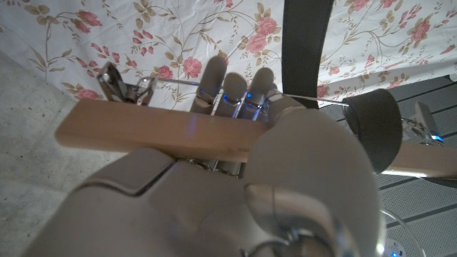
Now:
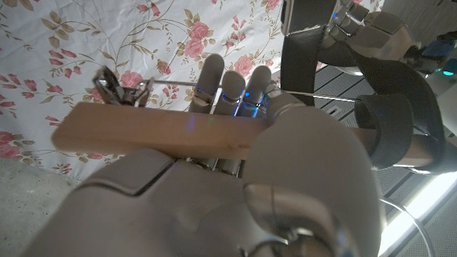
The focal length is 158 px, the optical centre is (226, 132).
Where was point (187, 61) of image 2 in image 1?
[246, 55]
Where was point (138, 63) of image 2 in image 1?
[201, 51]
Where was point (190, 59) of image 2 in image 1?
[249, 54]
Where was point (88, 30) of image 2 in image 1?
[167, 15]
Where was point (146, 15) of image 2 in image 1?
[219, 5]
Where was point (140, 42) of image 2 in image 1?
[207, 31]
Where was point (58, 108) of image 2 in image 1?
[131, 79]
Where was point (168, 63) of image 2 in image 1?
[228, 55]
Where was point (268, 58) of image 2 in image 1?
[335, 65]
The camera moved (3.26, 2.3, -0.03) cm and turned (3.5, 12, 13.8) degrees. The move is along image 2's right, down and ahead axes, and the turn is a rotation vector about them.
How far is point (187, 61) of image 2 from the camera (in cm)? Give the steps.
Same point in image 1: (246, 55)
Lens distortion: small, but non-square pixels can throw off triangulation
Estimated depth ≈ 50.3 cm
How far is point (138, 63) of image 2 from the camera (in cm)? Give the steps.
Same point in image 1: (201, 51)
Lens distortion: small, but non-square pixels can throw off triangulation
Estimated depth ≈ 44.7 cm
